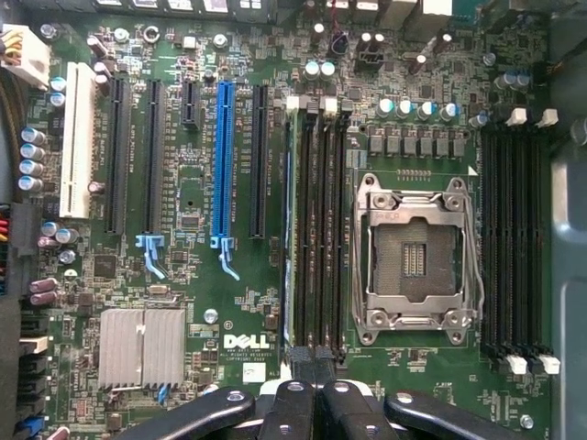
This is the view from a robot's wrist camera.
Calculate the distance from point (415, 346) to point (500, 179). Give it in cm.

12

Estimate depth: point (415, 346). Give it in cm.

22

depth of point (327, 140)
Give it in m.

0.22

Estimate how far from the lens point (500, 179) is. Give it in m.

0.23

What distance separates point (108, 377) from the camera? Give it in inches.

8

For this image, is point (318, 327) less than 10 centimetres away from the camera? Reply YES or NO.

NO.

